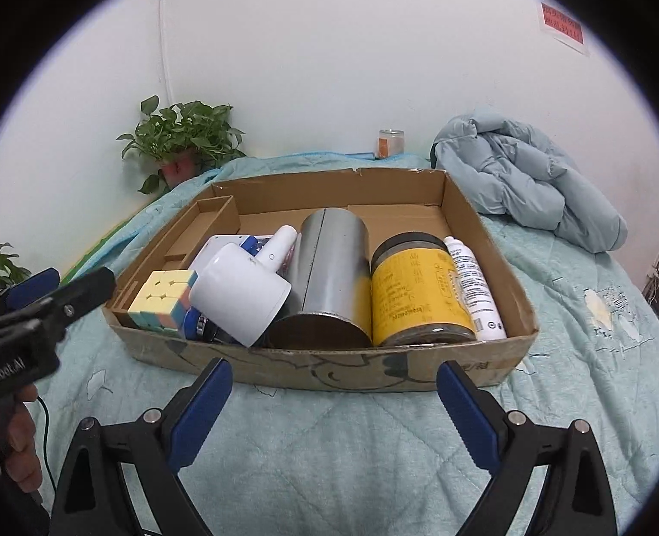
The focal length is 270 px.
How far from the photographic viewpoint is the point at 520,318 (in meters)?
0.177

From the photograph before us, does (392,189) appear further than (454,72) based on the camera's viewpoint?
No

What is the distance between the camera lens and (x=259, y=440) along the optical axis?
177 millimetres

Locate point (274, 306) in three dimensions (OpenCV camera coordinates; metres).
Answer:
(-0.039, 0.027, 0.182)

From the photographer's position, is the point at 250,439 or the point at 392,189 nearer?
the point at 250,439

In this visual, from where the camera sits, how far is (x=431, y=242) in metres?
0.233

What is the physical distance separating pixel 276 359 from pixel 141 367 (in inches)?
7.51

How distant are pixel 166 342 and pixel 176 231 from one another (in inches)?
9.60

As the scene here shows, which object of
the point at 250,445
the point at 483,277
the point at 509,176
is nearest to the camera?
the point at 250,445

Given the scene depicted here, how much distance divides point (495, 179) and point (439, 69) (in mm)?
553

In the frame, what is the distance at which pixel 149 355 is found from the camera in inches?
8.83

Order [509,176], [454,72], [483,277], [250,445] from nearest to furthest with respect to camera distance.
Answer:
[250,445] < [483,277] < [509,176] < [454,72]

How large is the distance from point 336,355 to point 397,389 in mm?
72

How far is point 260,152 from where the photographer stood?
0.906 metres

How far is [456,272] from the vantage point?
217 mm

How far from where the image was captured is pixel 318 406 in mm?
201

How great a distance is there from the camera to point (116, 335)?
27.1 centimetres

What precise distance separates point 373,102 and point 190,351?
34.77 inches

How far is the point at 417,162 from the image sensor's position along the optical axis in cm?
72.7

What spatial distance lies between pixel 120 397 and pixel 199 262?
0.647ft

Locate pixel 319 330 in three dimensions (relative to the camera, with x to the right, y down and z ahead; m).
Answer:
(-0.007, 0.046, 0.190)

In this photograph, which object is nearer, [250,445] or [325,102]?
[250,445]

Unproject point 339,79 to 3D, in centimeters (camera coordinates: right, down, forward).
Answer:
(3.0, -62.9, 72.2)
